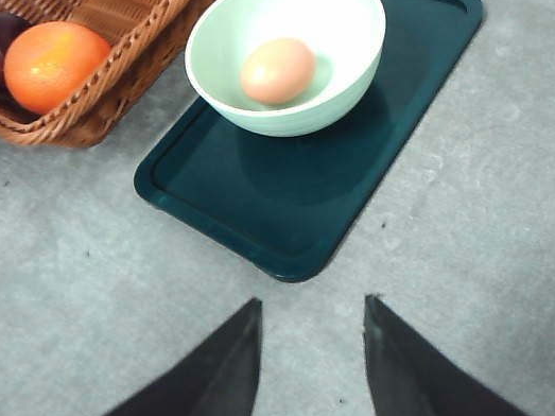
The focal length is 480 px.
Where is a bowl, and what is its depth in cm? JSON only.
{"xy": [322, 6], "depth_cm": 35.0}
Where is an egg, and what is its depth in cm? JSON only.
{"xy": [277, 71], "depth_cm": 32.6}
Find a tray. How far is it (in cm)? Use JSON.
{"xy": [279, 201], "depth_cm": 32.0}
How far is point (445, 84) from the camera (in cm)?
34.6
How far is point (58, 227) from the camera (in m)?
0.35
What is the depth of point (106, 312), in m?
0.31
